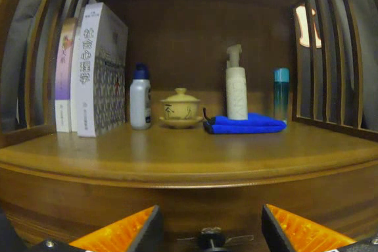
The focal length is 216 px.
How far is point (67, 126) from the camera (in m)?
0.320
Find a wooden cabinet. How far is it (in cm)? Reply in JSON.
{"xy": [193, 202], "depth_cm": 16.7}
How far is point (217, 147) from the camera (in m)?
0.276
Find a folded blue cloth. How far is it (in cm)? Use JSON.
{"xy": [246, 124], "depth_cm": 37.3}
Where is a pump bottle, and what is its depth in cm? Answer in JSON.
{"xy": [236, 87], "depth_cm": 44.5}
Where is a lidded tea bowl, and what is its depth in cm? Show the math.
Location: (181, 108)
Opposite edges: (162, 108), (202, 108)
Apparent span = 202 - 162 = 40 px
Actual span: about 7.8 cm
Distance = focal length * actual span / apparent span = 216 * 7.8 / 40 = 42.1 cm
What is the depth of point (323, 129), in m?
0.400
